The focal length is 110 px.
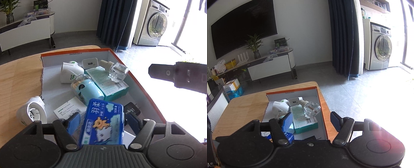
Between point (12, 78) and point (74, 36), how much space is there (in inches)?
57.96

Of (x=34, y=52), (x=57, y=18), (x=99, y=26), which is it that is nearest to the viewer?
(x=34, y=52)

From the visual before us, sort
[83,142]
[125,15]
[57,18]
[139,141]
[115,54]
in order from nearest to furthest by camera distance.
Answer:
[139,141] → [83,142] → [115,54] → [125,15] → [57,18]

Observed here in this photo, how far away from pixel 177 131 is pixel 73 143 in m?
0.083

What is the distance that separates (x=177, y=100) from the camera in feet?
3.053

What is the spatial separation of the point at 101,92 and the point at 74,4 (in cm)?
152.7

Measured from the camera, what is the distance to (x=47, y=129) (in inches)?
3.25

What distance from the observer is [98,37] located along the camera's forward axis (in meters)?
1.526

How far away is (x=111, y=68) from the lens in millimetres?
260

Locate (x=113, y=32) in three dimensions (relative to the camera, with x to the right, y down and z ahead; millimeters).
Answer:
(119, -647, 1244)

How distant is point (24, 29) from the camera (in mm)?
753

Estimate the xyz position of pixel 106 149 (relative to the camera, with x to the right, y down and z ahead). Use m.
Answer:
(0.002, 0.039, 0.057)

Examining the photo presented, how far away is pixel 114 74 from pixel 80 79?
0.277 feet

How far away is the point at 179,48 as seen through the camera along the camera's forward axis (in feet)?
6.630

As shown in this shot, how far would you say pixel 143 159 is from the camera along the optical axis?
4.5 centimetres

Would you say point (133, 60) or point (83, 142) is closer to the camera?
point (83, 142)

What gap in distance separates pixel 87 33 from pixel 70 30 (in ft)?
0.882

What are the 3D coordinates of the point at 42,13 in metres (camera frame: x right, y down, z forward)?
(-0.685, -0.809, 0.900)

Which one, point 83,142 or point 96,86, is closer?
point 83,142

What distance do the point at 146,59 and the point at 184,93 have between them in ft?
2.177

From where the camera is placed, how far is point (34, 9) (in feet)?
2.992

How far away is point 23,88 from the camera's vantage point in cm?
23.7

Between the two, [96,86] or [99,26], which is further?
[99,26]
